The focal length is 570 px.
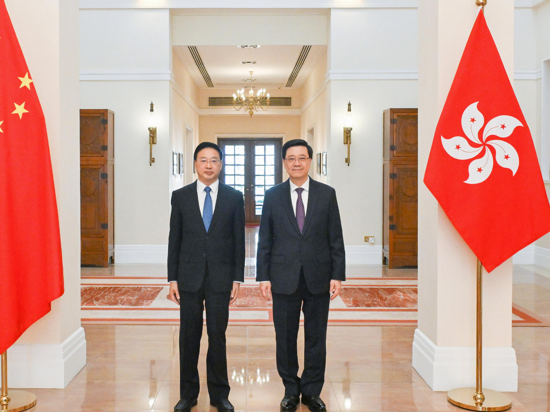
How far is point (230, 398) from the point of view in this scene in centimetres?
380

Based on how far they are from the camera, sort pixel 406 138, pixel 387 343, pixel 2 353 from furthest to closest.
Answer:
pixel 406 138 > pixel 387 343 > pixel 2 353

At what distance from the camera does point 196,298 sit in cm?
349

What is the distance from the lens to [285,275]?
349 centimetres

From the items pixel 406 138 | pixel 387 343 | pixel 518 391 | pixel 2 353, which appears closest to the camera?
pixel 2 353

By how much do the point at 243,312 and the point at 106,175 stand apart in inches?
154

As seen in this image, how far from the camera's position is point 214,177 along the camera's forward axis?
3502 mm

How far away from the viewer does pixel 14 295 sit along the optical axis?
3.44 metres

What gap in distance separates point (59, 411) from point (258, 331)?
7.52ft

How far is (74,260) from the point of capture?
13.7 ft

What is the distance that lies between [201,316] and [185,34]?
23.7 ft

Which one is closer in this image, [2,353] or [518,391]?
[2,353]

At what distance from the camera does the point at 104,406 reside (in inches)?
143

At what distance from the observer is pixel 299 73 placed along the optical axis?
13989 mm

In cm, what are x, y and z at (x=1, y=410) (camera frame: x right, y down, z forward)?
(-168, 126, 344)

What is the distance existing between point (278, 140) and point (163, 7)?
8.08 metres

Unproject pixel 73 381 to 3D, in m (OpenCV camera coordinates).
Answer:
(-1.44, 1.26, 4.03)

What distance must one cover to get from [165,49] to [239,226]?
6.51 m

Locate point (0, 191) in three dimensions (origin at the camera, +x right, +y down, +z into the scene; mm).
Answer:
(-1674, -88, 3358)

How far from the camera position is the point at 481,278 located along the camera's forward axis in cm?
379

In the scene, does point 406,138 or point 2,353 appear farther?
point 406,138

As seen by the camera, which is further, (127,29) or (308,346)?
(127,29)

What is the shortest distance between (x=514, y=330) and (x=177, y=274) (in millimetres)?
3587
